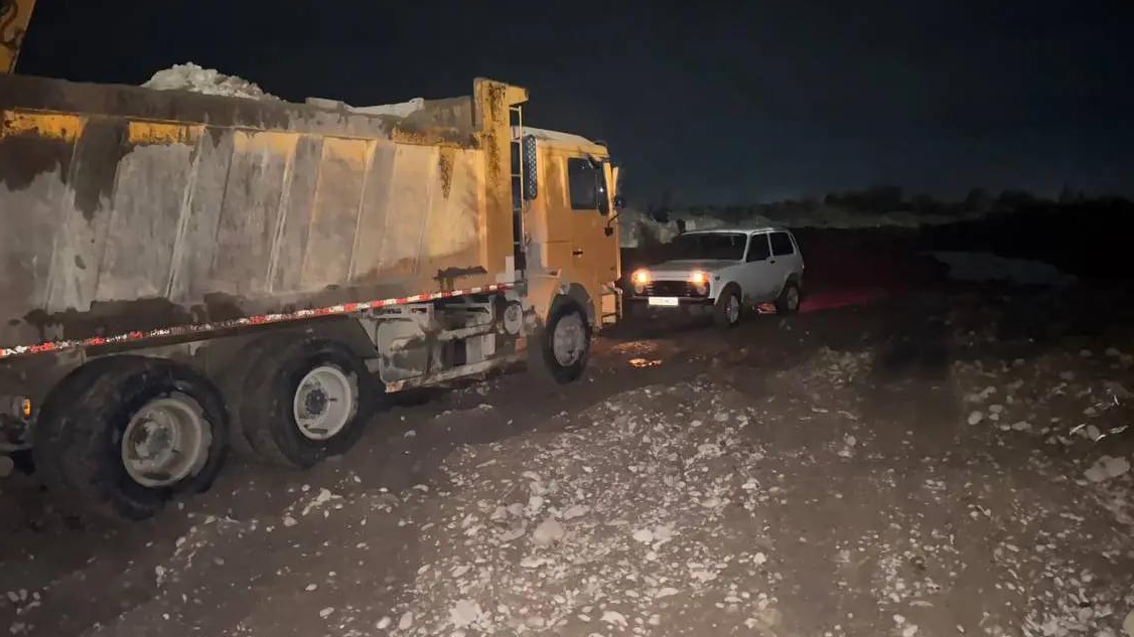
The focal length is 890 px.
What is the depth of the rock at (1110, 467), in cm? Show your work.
Opposite edges: (1084, 474), (1128, 461)
Real size ≈ 32.7 cm
Size in the image = √((1128 - 1084)² + (474 - 461)²) = 46 px
Distance = focal length × real size / size in the image = 890 × 32.7 / 46 = 632.7 cm
